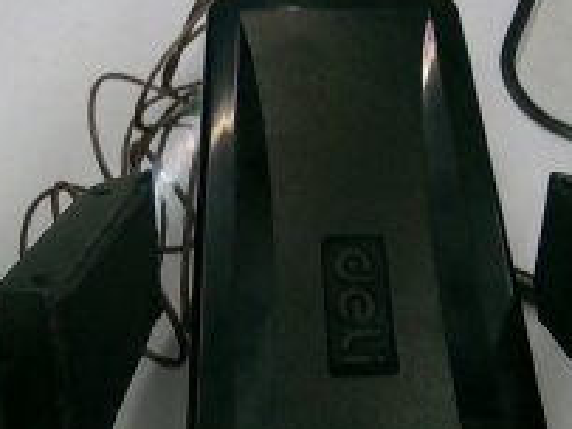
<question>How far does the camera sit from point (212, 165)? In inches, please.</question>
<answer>4.0in</answer>
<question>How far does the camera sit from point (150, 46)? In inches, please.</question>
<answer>5.8in</answer>
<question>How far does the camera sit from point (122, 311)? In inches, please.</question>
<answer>3.3in</answer>
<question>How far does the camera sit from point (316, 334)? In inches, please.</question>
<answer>3.5in</answer>
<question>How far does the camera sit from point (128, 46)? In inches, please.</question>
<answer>5.8in</answer>
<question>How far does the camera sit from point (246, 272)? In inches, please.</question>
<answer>3.7in</answer>
